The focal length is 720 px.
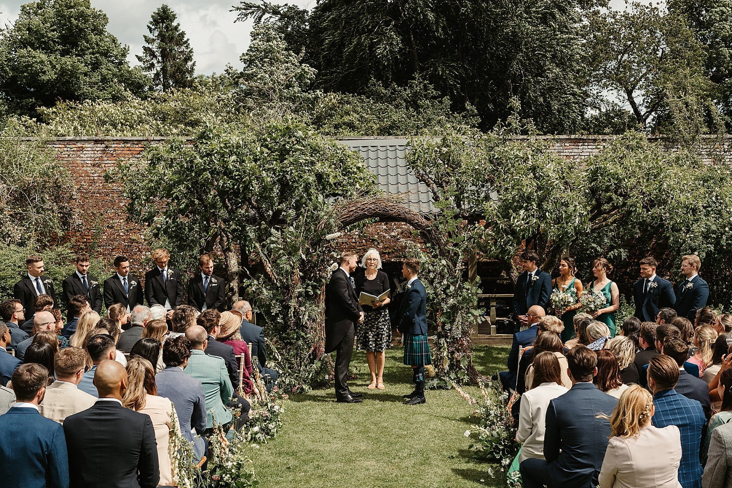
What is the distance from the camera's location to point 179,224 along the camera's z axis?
1110 cm

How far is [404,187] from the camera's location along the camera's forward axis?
1406cm

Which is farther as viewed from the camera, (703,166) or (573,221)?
(703,166)

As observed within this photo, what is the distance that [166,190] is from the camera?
10.7 m

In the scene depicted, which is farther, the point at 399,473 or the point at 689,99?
the point at 689,99

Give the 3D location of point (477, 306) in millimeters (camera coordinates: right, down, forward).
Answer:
(2055, 1156, 13208)

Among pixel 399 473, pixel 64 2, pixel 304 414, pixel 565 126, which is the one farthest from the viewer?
pixel 64 2

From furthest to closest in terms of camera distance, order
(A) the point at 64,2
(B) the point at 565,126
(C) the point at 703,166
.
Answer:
(A) the point at 64,2 → (B) the point at 565,126 → (C) the point at 703,166

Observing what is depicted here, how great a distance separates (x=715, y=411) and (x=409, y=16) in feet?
72.6

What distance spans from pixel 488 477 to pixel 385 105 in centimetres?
1834

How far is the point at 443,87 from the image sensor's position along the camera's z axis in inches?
1018

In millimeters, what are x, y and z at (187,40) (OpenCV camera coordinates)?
(-10046, -11503, 41129)

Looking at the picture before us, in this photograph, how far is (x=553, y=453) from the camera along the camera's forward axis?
479 cm

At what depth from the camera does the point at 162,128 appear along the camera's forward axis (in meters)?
20.9

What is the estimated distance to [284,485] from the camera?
21.4 ft

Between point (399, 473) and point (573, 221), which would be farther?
point (573, 221)

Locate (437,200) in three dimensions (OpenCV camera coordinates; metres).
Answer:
(1.08, -0.66, 10.85)

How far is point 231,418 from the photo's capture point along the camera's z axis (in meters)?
6.55

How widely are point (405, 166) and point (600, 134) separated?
16.7 m

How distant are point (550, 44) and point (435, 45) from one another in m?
4.19

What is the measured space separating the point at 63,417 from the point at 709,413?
4552 millimetres

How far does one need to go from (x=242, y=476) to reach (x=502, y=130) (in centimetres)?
739

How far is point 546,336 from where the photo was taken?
5.76m
